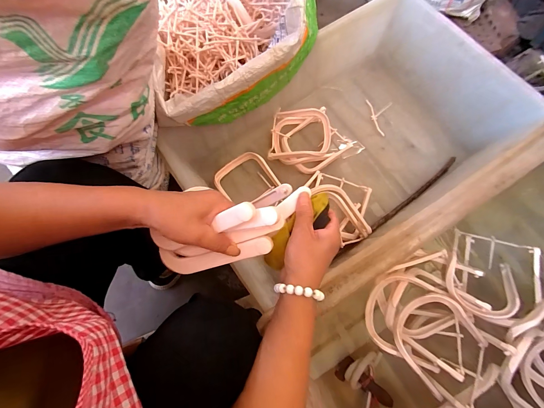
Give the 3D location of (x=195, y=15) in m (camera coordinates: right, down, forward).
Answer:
(-0.200, -0.492, 0.669)

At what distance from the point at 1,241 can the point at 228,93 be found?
443 millimetres

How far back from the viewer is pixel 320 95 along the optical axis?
3.014 ft

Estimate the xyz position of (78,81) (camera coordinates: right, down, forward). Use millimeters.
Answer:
(-176, -112, 233)

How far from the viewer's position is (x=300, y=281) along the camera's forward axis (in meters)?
0.304

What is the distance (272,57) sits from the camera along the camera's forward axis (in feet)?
1.736

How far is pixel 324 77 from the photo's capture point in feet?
2.844

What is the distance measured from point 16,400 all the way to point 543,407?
87.9 cm

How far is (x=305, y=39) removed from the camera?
1.905ft

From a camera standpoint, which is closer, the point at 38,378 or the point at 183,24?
the point at 38,378

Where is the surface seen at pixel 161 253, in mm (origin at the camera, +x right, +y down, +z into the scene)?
(-156, 70, 361)

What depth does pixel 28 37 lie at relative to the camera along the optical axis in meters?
0.185

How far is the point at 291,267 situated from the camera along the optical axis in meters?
0.312

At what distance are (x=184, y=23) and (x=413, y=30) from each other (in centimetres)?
68.3

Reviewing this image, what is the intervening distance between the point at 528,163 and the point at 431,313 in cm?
39.6

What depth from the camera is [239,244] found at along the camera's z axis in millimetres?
335

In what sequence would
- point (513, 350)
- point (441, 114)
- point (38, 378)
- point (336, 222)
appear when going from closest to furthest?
point (38, 378) < point (336, 222) < point (513, 350) < point (441, 114)

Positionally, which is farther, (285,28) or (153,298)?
(153,298)

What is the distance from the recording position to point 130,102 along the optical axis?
312mm

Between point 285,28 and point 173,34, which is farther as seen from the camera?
point 173,34

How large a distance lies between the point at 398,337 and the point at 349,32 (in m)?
0.837

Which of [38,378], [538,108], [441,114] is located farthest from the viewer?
[441,114]

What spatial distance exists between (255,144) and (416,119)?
0.558 metres
